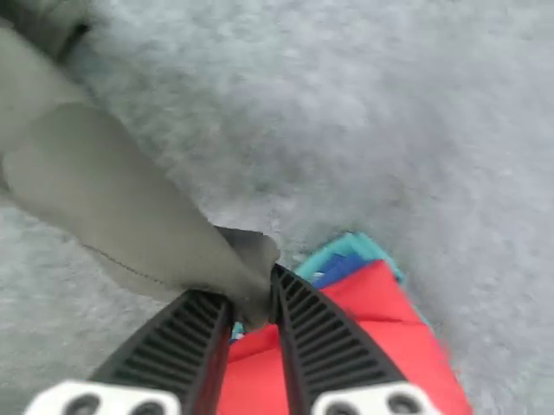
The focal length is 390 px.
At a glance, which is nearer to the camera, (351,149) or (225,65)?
(225,65)

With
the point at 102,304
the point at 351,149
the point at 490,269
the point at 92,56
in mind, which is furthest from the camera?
the point at 490,269

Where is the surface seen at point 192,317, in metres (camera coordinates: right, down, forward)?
(-0.024, 0.029, 0.102)

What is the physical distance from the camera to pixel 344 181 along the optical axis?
0.289 m

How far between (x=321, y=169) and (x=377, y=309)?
104 millimetres

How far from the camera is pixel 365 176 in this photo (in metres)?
0.294

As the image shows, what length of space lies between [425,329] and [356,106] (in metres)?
0.158

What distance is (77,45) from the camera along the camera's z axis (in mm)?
226

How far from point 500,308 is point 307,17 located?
0.300 metres

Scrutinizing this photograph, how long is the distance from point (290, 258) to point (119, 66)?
16.8cm

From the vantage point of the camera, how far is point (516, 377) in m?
0.379

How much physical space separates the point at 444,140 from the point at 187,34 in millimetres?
204

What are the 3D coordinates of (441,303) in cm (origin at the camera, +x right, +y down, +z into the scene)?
(13.4, 8.2, 33.7)

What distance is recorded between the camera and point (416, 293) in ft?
1.073

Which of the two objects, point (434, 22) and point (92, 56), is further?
point (434, 22)

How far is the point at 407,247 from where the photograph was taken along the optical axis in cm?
31.6

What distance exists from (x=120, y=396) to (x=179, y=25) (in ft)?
0.741

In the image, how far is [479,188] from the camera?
1.070ft

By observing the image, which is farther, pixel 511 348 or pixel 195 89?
pixel 511 348

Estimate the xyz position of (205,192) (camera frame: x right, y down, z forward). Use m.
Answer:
(-0.054, -0.010, 0.262)

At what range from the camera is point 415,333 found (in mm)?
245

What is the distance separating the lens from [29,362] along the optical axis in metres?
0.249

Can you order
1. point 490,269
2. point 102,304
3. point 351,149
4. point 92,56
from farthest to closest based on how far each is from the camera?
point 490,269
point 351,149
point 102,304
point 92,56
